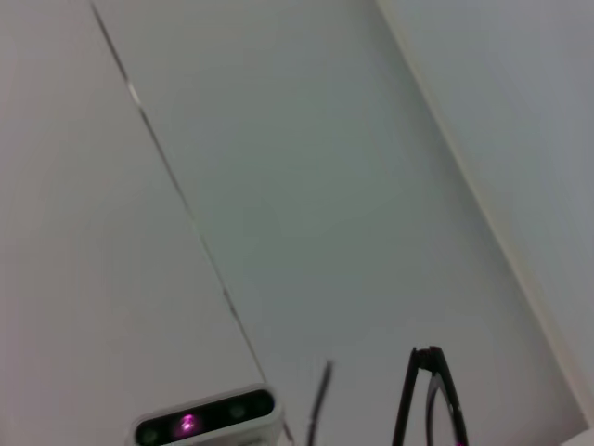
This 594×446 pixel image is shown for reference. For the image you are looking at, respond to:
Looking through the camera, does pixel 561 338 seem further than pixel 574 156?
Yes

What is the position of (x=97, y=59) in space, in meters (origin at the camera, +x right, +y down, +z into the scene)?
(-0.261, -0.209, 0.721)

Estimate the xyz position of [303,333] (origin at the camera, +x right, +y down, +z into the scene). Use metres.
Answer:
(0.001, 0.140, 0.723)

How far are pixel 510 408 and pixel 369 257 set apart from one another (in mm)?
274

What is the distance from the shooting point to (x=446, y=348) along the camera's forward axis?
75.4cm

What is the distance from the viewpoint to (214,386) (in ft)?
2.282

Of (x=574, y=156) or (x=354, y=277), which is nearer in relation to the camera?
(x=574, y=156)

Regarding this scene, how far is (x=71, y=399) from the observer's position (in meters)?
0.668

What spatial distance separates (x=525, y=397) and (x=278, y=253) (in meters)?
0.386

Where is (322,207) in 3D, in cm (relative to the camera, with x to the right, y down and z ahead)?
(2.6, -2.3, 74.9)

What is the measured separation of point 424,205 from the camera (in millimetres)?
774

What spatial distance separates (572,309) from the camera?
28.14 inches

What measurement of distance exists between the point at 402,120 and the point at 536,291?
0.964ft

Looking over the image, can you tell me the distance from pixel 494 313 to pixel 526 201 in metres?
0.165

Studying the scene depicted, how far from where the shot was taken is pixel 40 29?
71.4 cm

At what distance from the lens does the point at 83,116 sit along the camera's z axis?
710mm

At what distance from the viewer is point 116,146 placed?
71.3 centimetres

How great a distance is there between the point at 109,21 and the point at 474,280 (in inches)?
23.26

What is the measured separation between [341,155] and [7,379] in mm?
492

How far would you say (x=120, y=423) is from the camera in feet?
2.207

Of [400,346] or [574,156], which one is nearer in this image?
[574,156]
